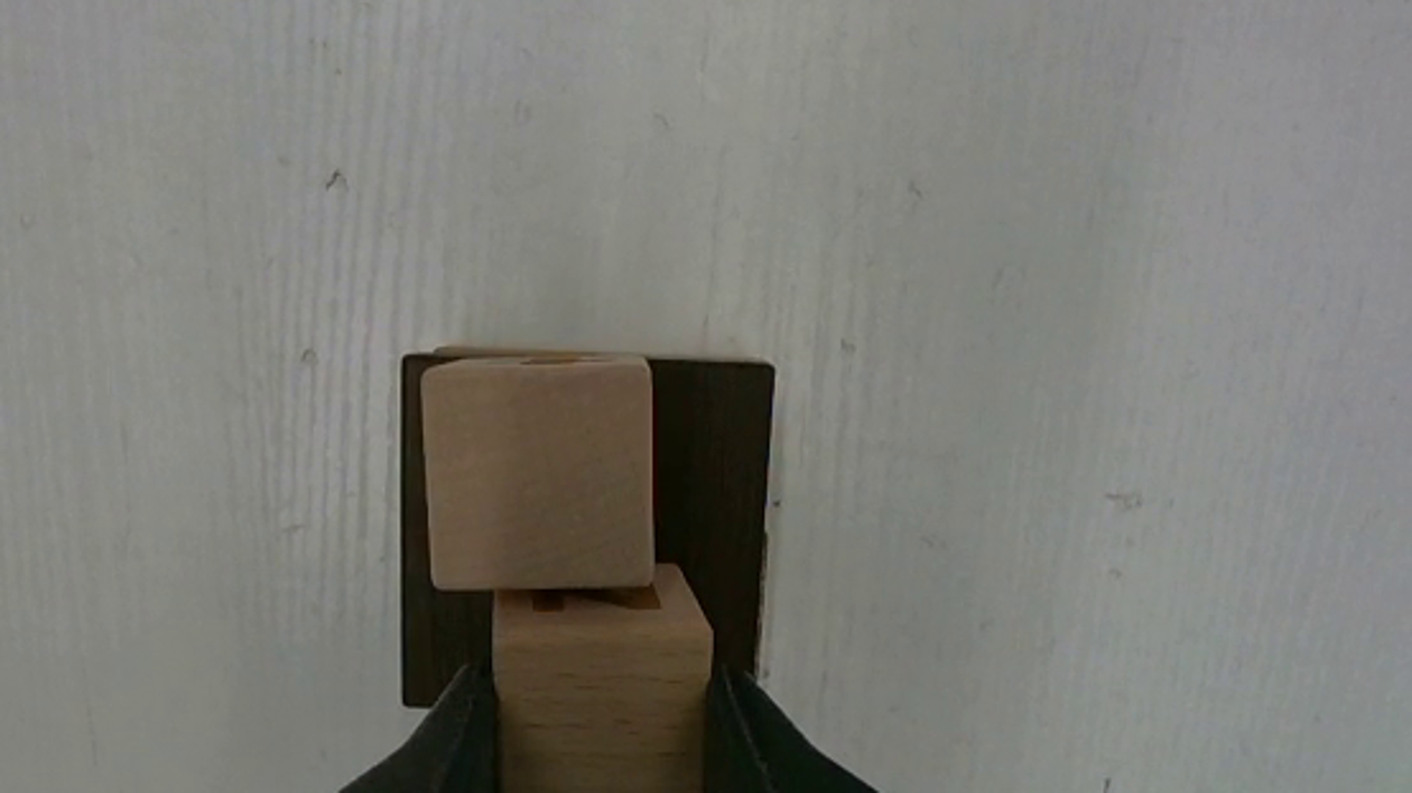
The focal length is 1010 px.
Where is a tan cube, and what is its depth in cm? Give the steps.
Position in the image: (536, 439)
Opposite edges: (535, 360), (539, 587)
Size in pixels = √((539 - 535)² + (587 - 360)²) = 227 px
Physical size ≈ 3.0 cm
Distance = focal length · physical size / size in pixels = 1010 · 3.0 / 227 = 13.3 cm
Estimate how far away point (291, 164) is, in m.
0.18
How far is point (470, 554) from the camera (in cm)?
13.4
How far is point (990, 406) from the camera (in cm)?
18.8
